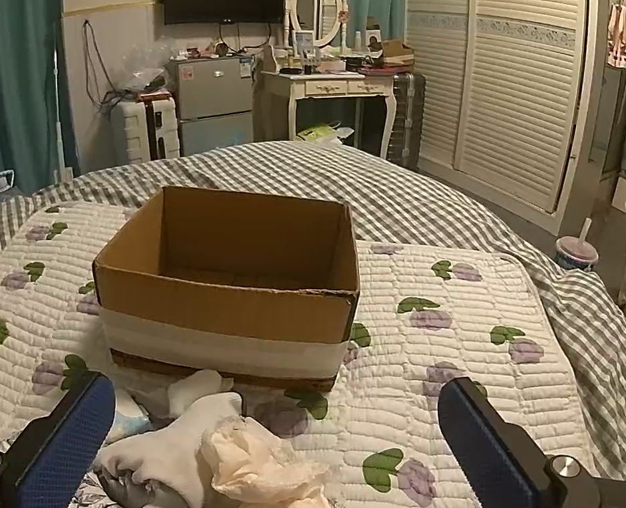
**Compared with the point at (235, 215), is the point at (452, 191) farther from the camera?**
Yes.

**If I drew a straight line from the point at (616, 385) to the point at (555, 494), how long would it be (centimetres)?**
42.5 cm.

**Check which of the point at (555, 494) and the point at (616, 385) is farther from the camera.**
The point at (616, 385).

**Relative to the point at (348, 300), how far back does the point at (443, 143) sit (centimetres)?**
237.3 cm.

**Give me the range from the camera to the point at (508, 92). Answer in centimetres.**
211.8 cm.

